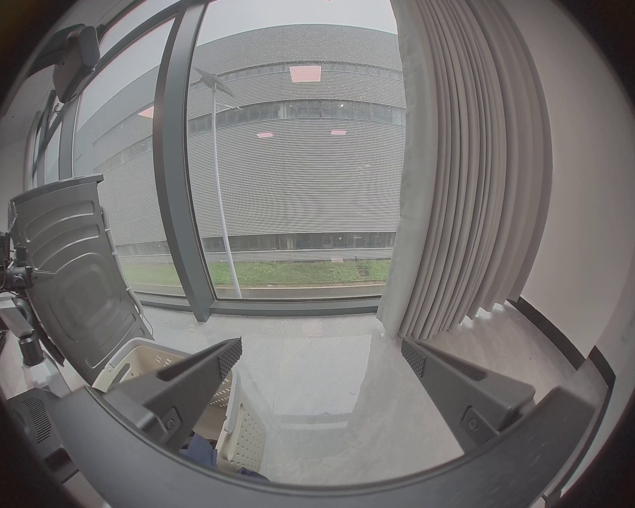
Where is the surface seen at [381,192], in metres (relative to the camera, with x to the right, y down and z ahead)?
(0.295, -0.286, 0.754)

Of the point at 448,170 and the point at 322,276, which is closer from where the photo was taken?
the point at 448,170

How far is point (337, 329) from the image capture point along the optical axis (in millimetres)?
816

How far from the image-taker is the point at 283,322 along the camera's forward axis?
0.869 meters

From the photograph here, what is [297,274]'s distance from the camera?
91.1 cm

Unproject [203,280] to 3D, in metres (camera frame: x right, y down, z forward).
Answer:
(-0.633, 0.148, 0.840)

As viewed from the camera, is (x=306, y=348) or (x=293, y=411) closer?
(x=293, y=411)

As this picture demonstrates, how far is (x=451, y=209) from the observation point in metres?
0.480

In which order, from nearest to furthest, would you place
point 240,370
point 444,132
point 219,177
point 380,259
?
1. point 444,132
2. point 240,370
3. point 219,177
4. point 380,259

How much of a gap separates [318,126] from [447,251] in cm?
71.9

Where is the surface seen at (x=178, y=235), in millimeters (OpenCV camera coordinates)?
(-638, -85, 654)

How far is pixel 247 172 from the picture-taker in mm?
702

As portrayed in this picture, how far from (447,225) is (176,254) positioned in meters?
1.128

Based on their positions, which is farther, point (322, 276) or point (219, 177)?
point (322, 276)

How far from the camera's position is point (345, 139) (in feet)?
2.154

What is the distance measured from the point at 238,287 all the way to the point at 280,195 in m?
0.566

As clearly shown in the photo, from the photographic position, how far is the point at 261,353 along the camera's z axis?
2.240 ft

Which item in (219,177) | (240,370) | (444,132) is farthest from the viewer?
(219,177)

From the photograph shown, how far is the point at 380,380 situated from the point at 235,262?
2.868ft

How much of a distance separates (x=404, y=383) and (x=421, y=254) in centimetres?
49.6

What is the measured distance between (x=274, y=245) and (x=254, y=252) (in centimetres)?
11.6

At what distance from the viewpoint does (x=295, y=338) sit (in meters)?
0.769

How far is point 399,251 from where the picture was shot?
0.635 metres
